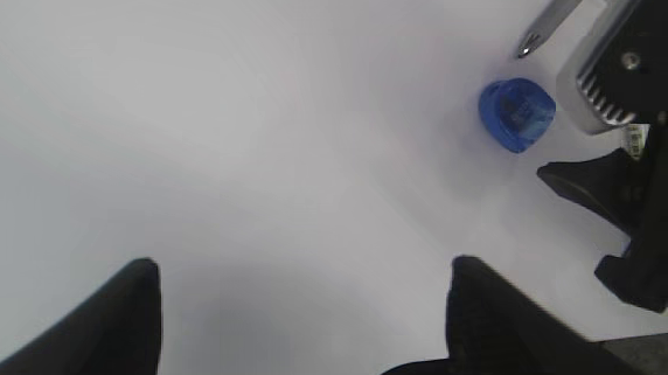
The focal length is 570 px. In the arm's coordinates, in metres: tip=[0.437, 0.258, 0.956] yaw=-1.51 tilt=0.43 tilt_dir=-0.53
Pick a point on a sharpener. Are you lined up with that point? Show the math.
Sharpener: at (516, 115)
Where the gripper would land: (212, 205)
Gap right in the image ~ 0.166 m
Gap up in the image ~ 0.049 m
Image right, in the arm's axes = (cos(yaw), sin(yaw)) = (cos(-1.51), sin(-1.51)) = (0.061, -0.998)
Image up, in the arm's axes = (-sin(yaw), cos(yaw)) = (0.998, 0.061)
Move = gap right * image right + gap up * image up = 0.166 * (0.061, -0.998) + 0.049 * (0.998, 0.061) = (0.059, -0.163) m
Target = tip + move = (0.437, 0.258) + (0.059, -0.163) = (0.496, 0.095) m
Length of the move = sqrt(0.059**2 + (-0.163)**2) = 0.173 m
Lined up (within 0.02 m)? 0.173 >= 0.02, so no
